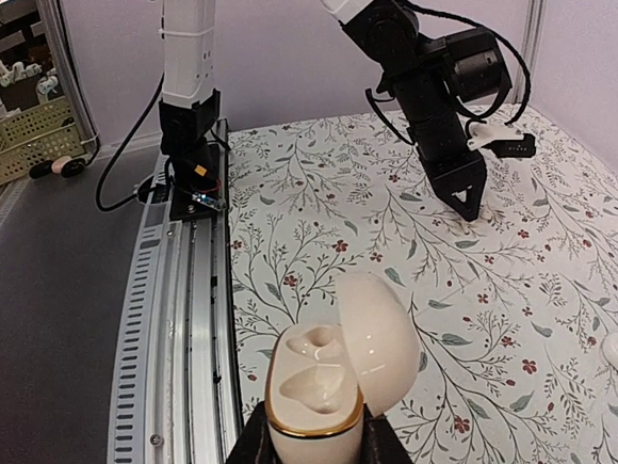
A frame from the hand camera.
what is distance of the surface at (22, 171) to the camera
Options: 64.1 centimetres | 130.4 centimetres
64.1 centimetres
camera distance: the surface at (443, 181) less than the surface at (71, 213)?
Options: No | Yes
Yes
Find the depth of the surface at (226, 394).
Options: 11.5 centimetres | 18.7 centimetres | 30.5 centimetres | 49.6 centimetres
30.5 centimetres
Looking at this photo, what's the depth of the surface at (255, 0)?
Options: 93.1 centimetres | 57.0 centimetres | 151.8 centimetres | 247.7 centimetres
57.0 centimetres
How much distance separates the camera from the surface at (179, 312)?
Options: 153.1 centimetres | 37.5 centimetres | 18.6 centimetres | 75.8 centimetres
37.5 centimetres
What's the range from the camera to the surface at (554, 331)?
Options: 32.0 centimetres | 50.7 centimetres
32.0 centimetres
